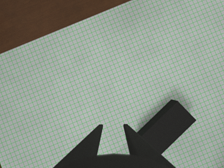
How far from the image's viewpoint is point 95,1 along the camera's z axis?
101.8 centimetres

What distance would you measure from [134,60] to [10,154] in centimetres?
37.7

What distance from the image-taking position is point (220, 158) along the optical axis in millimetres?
289

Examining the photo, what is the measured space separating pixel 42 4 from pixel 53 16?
134mm

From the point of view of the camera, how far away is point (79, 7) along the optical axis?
1021mm

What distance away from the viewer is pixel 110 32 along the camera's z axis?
304mm

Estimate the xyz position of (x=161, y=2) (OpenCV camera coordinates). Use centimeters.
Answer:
(12.3, -20.2, 30.1)

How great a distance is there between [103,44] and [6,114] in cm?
29.1

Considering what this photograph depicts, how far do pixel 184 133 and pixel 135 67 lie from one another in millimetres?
197

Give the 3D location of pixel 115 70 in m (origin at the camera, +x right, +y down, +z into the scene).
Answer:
(0.009, -0.034, 0.302)

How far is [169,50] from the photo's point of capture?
11.73 inches

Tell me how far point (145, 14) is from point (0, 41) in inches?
49.50

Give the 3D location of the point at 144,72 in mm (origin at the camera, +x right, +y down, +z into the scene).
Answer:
(80, -28, 299)

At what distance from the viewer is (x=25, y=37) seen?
1033mm

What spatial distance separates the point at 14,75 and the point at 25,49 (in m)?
0.069

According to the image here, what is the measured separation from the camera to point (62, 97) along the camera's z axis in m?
0.305

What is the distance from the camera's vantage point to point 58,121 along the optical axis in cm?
30.4

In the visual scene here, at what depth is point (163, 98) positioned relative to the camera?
29.7 cm
